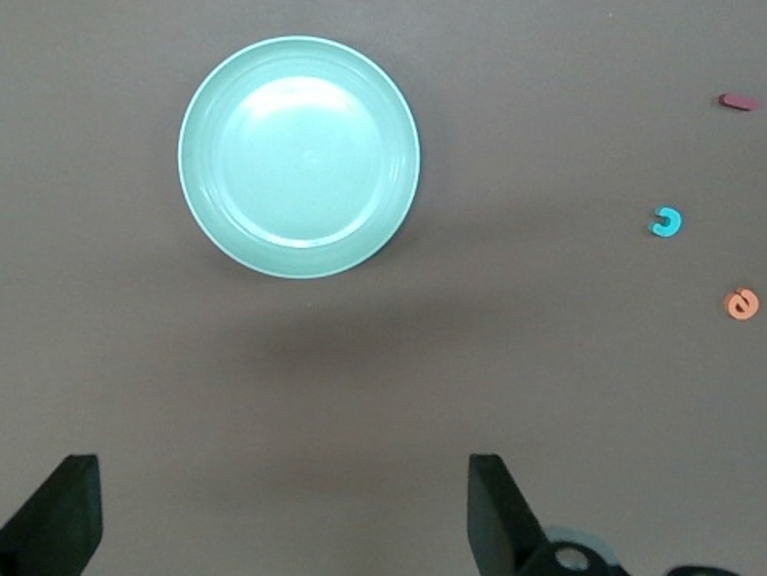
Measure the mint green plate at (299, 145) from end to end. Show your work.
Physical size ≈ 19.6 cm
Opposite edges: (299, 37), (299, 277)
Size in pixels = 277 - 37 = 240 px
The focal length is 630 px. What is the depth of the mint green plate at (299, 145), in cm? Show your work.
Distance = focal length · physical size / size in pixels = 630 · 19.6 / 240 = 51.5 cm
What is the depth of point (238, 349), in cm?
56.6
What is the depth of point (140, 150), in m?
0.537
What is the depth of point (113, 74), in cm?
52.6
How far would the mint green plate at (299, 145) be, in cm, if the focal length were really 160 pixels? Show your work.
Distance = focal length · physical size / size in pixels = 160 · 19.6 / 240 = 13.1 cm
